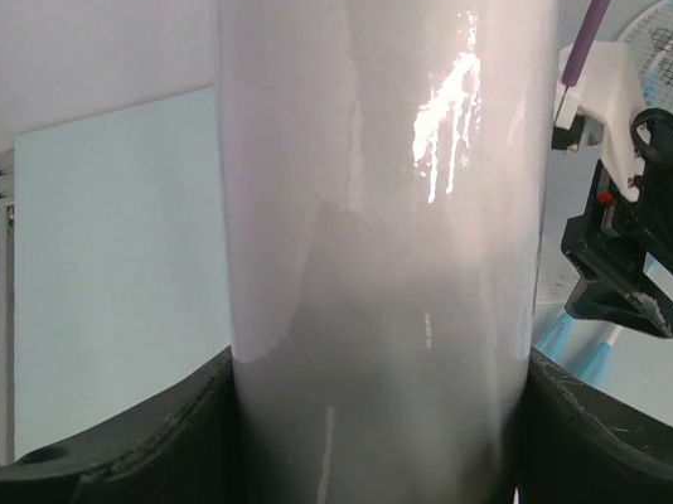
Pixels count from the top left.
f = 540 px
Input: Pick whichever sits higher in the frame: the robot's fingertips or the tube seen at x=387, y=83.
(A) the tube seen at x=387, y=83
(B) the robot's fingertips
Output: (A) the tube seen at x=387, y=83
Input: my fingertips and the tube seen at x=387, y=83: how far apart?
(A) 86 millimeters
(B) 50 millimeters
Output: (A) 86 millimeters
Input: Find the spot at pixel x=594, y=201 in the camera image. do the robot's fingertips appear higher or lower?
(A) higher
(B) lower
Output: (B) lower
